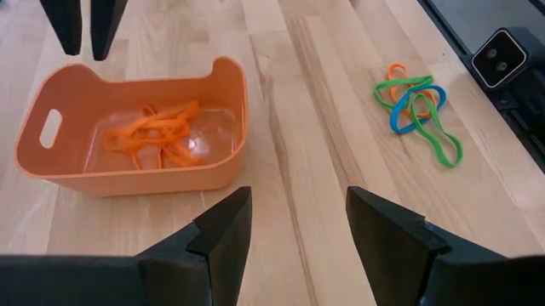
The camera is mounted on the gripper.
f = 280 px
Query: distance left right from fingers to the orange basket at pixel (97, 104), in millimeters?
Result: left: 168
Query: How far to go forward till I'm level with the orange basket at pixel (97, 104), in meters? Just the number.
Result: 0.146
